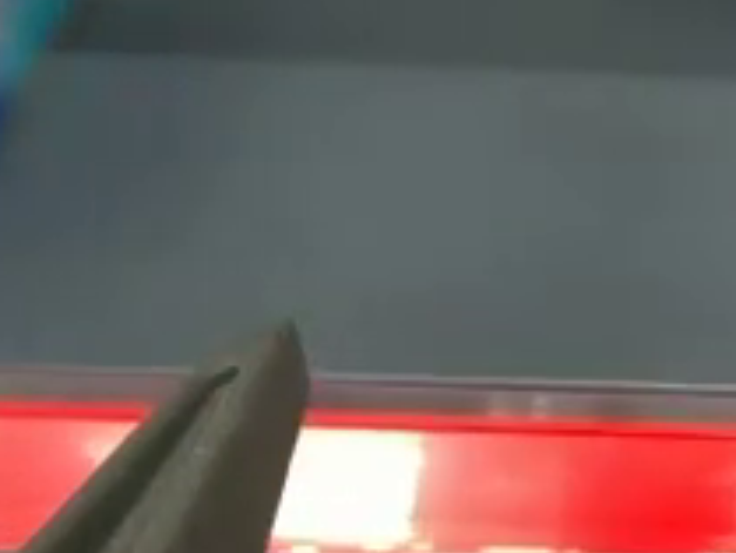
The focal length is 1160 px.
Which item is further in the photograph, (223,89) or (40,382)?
(223,89)

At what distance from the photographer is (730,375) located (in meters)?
0.29

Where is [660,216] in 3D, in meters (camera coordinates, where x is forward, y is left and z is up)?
(0.341, -0.086, 0.018)

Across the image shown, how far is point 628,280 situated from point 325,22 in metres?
0.17

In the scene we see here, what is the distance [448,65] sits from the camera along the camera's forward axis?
1.345ft

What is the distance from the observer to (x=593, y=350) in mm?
304

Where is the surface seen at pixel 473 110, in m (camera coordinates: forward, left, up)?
(0.388, -0.035, 0.053)

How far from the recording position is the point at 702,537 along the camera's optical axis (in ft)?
0.94

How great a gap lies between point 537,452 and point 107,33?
237mm

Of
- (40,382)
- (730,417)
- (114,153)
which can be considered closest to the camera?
(730,417)

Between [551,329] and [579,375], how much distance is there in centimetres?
1.8

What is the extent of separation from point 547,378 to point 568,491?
0.03 metres

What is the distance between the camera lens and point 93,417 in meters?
0.31

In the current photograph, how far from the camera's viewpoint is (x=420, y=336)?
1.036 ft

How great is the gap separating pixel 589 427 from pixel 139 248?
14.3cm

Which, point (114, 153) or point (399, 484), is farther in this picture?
point (114, 153)

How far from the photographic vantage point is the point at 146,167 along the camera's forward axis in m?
0.39

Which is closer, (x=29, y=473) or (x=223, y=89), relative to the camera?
(x=29, y=473)

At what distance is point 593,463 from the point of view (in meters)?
0.29

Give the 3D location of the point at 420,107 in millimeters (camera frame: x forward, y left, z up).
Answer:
(393, -19, 54)

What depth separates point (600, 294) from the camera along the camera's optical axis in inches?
12.59

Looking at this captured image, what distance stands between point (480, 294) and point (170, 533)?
0.23 meters

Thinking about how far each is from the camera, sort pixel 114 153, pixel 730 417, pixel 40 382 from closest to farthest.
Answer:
pixel 730 417
pixel 40 382
pixel 114 153
